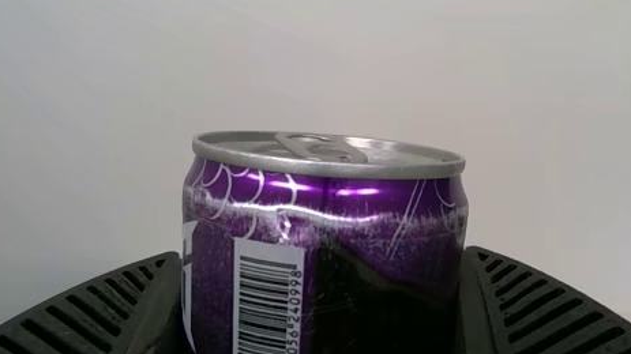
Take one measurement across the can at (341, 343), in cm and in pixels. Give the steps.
Real size ≈ 5.0 cm
Endpoints: (188, 341), (449, 345)
Apparent size = sqrt((449 - 188)^2 + (345 - 341)^2) = 261 px
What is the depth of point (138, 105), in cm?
28.4
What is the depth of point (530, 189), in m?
0.321
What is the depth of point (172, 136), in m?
0.295
